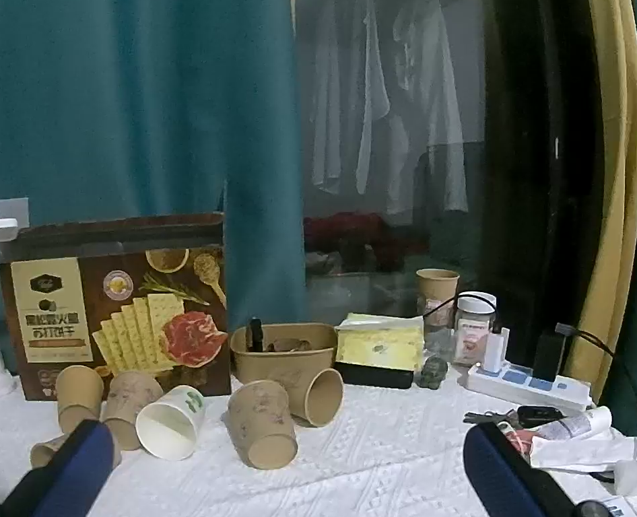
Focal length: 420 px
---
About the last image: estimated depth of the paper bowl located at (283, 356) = 58.2 cm.
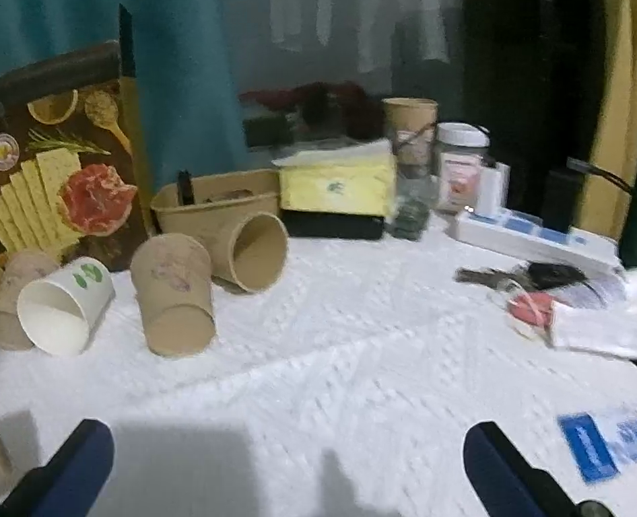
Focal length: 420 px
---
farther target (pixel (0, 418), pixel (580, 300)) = Pixel (580, 300).
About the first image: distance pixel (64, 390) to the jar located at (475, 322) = 61.1 cm.
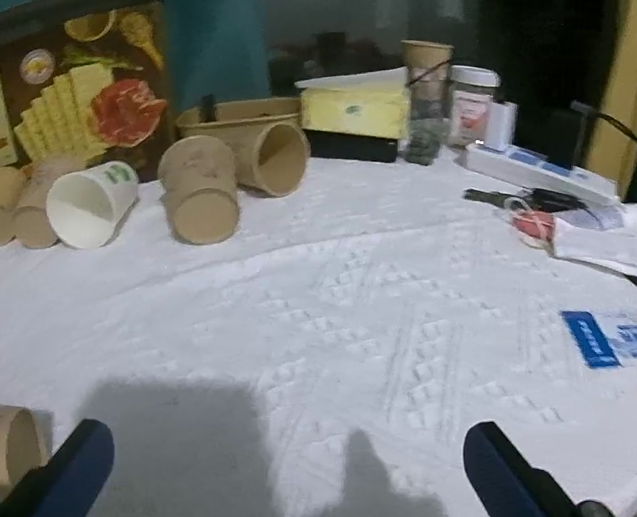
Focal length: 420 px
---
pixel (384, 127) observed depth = 45.8 cm.
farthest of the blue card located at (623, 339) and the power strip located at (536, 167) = The power strip.
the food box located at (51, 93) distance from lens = 36.9 cm.
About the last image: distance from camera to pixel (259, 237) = 34.1 cm.
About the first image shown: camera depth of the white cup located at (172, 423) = 40.7 cm.
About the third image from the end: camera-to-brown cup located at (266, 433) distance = 38.8 cm.
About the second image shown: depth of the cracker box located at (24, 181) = 35.7 cm.
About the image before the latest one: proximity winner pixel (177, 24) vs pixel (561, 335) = Pixel (561, 335).
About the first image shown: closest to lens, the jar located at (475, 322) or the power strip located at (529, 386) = The power strip.
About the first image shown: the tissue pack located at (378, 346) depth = 57.0 cm.
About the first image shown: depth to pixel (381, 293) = 125.1 cm.
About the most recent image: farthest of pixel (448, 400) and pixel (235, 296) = Pixel (235, 296).
